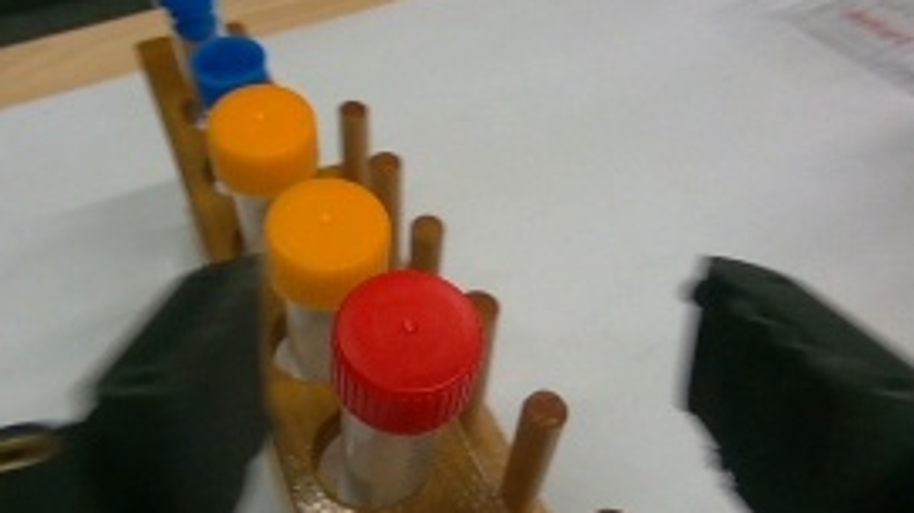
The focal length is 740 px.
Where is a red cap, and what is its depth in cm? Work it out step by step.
Position in the image: (409, 339)
Endpoints: (408, 271), (408, 433)
Span in pixels = 433 − 271 = 162 px
True span ≈ 2.3 cm
Distance from the camera = focal length × true span ÷ span in pixels = 740 × 2.3 ÷ 162 = 10.5 cm
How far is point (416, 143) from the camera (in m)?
0.334
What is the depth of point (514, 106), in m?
0.353
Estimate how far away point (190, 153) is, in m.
0.196
